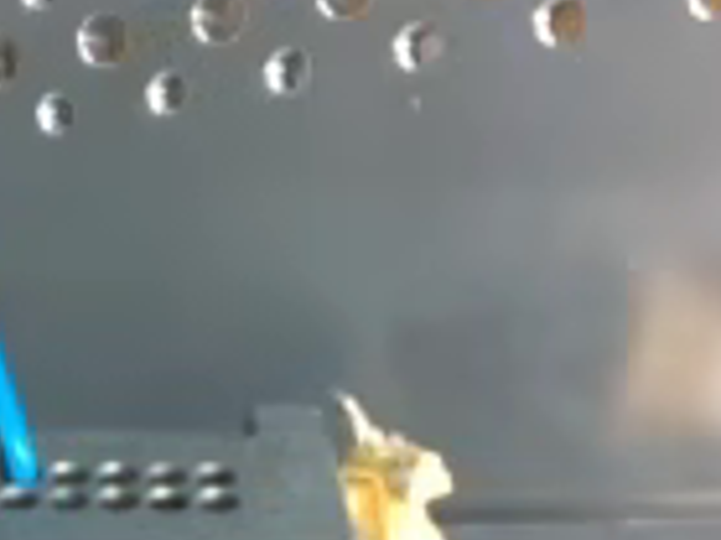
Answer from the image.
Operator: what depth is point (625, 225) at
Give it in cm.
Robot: Somewhere near 23.5 cm.
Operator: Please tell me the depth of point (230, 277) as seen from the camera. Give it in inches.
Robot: The camera is 9.9 in from point (230, 277).
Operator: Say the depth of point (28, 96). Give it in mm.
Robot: Estimated at 259 mm.
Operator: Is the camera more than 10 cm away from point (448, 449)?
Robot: yes
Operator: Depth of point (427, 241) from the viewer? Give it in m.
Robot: Close to 0.242 m.
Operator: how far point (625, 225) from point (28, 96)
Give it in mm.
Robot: Looks like 98 mm.
